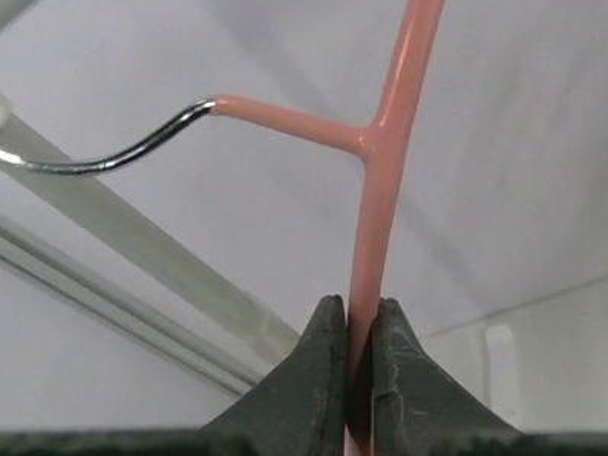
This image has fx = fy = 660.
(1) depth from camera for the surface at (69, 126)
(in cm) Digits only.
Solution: 55.0
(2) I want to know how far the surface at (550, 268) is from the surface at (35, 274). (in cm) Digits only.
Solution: 50.1
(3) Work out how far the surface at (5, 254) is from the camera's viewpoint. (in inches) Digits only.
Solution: 25.7
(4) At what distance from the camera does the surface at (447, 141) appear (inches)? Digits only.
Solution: 20.1
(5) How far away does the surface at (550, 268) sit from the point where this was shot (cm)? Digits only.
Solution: 61.2
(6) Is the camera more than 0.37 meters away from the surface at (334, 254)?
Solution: Yes
